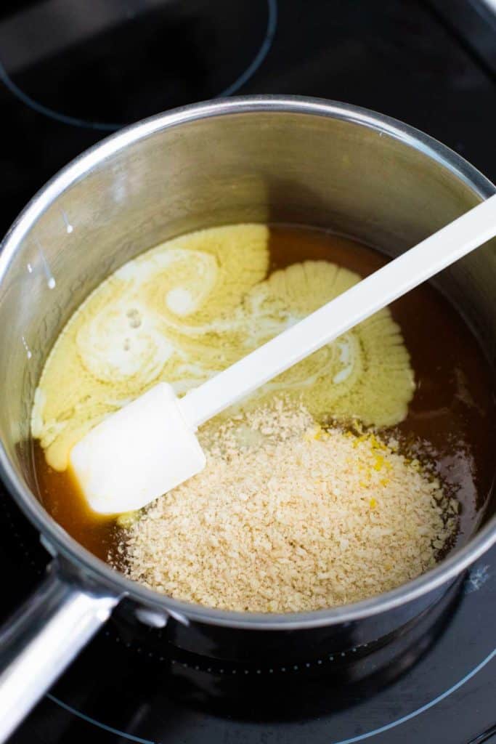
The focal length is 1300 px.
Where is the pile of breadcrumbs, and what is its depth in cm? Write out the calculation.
Location: (292, 519)
Opposite edges: (123, 537), (456, 501)
Size in pixels = √((456 − 123)² + (537 − 501)²) = 335 px
Actual size ≈ 12.5 cm
Depth = focal length × actual size / size in pixels = 1300 × 12.5 / 335 = 48.5 cm
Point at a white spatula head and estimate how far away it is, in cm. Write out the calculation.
Location: (136, 454)
Opposite edges: (83, 494), (184, 416)
Size in pixels = √((184 − 83)² + (494 − 416)²) = 128 px
Actual size ≈ 4.7 cm
Depth = focal length × actual size / size in pixels = 1300 × 4.7 / 128 = 47.7 cm
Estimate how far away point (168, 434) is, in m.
0.472
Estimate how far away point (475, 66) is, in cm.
58.1
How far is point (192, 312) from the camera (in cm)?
55.7
